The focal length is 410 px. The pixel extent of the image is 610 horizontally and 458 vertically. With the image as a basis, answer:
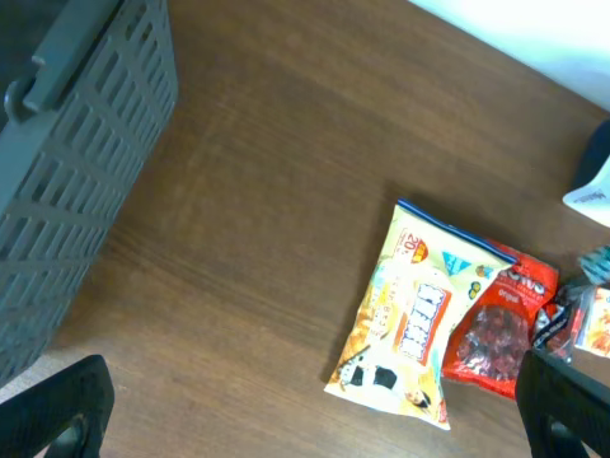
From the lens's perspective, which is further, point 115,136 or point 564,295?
point 564,295

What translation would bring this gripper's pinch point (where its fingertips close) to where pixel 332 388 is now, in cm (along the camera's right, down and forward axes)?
(2.7, 13.7, 34.4)

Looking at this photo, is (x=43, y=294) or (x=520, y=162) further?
(x=520, y=162)

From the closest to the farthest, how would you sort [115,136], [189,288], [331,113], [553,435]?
[553,435] → [115,136] → [189,288] → [331,113]

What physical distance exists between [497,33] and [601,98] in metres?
0.159

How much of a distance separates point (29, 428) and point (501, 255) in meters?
0.436

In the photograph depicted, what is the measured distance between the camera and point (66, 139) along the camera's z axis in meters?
0.244

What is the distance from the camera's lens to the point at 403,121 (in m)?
0.488

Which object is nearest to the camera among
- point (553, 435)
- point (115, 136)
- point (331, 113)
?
point (553, 435)

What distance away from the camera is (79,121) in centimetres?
25.0

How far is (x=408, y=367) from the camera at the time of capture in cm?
42.5

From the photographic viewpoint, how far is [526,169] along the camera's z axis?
49.7cm

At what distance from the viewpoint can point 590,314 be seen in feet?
1.477

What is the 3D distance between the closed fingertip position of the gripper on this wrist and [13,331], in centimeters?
30.7

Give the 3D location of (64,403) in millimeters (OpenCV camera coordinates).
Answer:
(-46, 33, 79)

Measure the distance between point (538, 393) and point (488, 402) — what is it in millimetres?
446

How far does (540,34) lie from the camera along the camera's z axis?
0.468m

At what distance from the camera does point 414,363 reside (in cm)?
42.5

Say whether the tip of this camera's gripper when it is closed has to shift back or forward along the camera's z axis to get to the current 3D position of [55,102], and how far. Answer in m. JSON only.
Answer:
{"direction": "forward", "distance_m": 0.120}

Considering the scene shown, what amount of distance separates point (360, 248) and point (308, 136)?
0.464 feet

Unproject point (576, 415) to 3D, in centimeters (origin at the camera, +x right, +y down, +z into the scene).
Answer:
(5.0, 3.4, 7.3)

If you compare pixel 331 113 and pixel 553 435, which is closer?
pixel 553 435

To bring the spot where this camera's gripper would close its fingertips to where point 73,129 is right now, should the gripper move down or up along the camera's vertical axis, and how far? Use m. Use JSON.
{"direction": "up", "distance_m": 0.093}

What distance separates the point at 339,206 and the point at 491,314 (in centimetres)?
20.4

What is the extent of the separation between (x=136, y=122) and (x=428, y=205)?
321 millimetres

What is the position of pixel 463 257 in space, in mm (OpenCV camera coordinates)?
(166, 30, 427)

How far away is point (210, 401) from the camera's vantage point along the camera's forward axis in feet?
1.437
